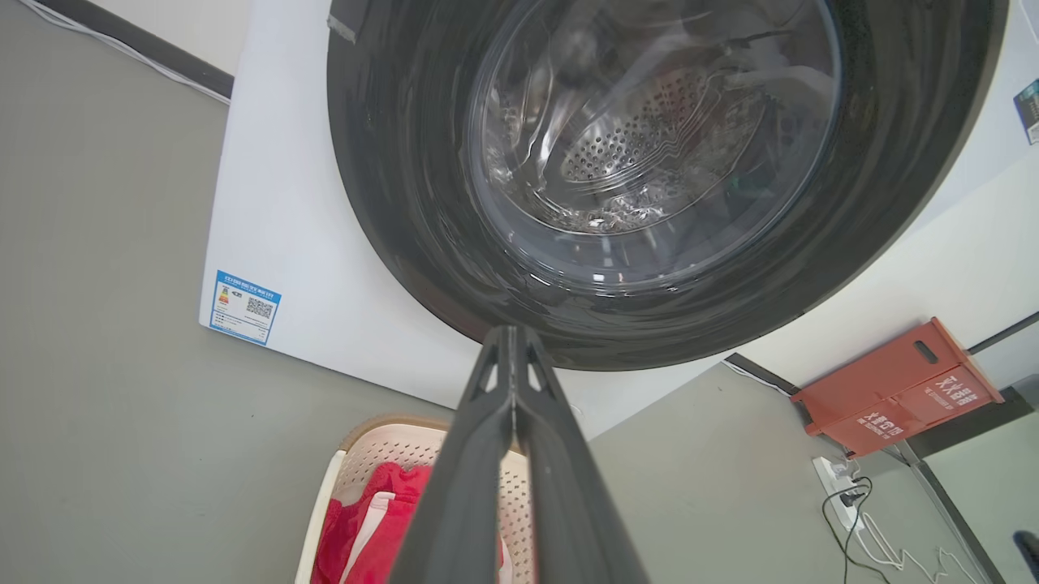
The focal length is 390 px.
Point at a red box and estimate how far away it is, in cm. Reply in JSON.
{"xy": [914, 384], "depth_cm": 109.8}
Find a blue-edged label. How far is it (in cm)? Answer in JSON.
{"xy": [247, 302], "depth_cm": 44.7}
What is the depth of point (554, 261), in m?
0.41
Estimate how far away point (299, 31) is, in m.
0.27
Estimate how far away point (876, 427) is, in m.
1.22
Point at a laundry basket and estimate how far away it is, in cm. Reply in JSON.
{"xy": [394, 439], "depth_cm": 41.7}
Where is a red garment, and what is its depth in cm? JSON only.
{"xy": [402, 481], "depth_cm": 41.7}
